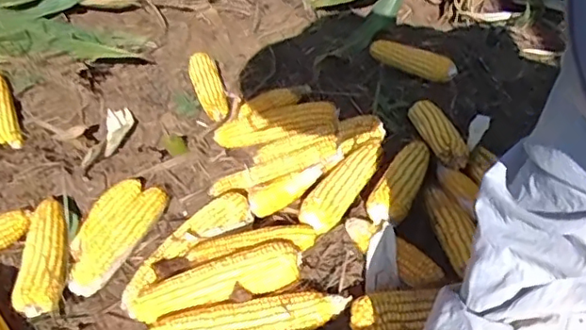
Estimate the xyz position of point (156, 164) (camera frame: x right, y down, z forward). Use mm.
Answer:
(-206, 0, 914)

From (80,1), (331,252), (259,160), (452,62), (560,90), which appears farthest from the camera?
(80,1)

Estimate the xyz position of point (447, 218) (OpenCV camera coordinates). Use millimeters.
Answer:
(189, 65, 704)

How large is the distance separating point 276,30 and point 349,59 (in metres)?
0.23

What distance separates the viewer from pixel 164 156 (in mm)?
926

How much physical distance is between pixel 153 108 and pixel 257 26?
1.129 ft

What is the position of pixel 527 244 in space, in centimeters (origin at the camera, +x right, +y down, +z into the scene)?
(13.9, 4.7, 33.5)

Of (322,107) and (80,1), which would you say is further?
(80,1)

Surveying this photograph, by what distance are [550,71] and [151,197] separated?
0.71 m

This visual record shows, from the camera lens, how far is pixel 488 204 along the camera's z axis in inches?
14.21

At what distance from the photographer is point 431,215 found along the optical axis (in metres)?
0.71

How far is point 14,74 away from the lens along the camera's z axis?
117.1 centimetres

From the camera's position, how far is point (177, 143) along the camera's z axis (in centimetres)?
93.5

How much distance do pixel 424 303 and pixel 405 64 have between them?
0.55 meters

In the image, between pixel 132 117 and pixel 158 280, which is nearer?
pixel 158 280

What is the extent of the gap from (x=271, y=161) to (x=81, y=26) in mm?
693

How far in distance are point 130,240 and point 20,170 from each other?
314mm

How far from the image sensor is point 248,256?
67.3 centimetres

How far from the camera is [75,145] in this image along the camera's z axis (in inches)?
40.62

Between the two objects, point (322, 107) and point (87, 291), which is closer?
point (87, 291)

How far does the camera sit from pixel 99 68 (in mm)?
1154

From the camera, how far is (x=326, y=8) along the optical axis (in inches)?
52.81

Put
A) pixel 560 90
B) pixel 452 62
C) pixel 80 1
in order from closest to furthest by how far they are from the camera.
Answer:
1. pixel 560 90
2. pixel 452 62
3. pixel 80 1
